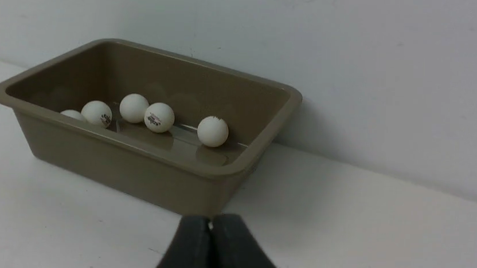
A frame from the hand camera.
Q: What's the table tennis ball at (x=159, y=113)'s width?
(1) 19 mm
(2) 83 mm
(3) 175 mm
(4) 39 mm
A: (4) 39 mm
Q: Camera distance of the table tennis ball at (x=159, y=113)?
(1) 1014 mm
(2) 1519 mm
(3) 677 mm
A: (3) 677 mm
